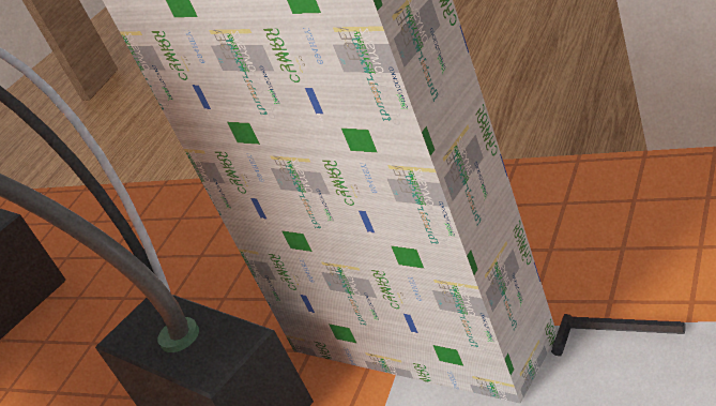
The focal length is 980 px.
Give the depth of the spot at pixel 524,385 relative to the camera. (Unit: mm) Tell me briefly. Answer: The estimated depth of the spot at pixel 524,385 from the camera is 616 mm.
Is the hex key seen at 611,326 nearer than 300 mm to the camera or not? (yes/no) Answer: No
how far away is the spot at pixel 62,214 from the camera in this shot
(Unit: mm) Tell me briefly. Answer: In camera coordinates, the spot at pixel 62,214 has a depth of 614 mm.
